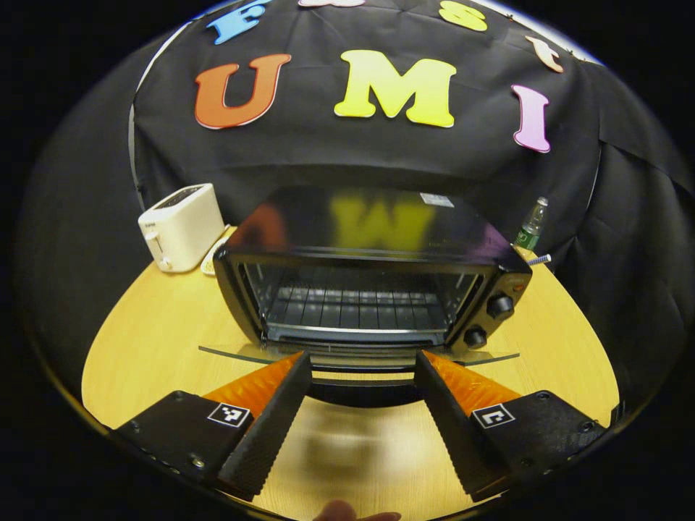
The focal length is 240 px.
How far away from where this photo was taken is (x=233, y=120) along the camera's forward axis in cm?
50.5

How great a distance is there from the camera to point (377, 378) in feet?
0.872

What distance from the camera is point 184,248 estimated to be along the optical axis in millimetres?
417

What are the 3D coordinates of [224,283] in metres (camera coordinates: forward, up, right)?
(0.221, -0.026, -0.131)

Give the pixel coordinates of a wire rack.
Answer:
(356, 307)

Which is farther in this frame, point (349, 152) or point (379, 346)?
point (349, 152)

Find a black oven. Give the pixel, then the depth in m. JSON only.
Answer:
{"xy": [371, 224], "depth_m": 0.244}

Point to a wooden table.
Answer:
(147, 346)

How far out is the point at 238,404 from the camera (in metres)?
0.075

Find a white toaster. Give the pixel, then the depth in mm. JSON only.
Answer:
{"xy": [181, 226], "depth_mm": 397}

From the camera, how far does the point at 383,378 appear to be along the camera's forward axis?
0.266 meters

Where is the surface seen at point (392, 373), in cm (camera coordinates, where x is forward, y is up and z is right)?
(26.9, -17.1, 5.6)

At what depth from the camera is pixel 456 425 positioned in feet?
0.208

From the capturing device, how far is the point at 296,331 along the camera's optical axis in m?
0.292

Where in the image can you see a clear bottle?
[531,226]

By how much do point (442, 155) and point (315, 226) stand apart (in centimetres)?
54.2

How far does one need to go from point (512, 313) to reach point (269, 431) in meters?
0.260

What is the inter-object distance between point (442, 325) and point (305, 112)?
66.2 cm

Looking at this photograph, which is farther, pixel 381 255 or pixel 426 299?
pixel 426 299

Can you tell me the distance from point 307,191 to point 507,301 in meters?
0.316

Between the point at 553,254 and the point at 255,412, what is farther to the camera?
the point at 553,254

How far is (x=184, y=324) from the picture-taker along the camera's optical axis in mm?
325
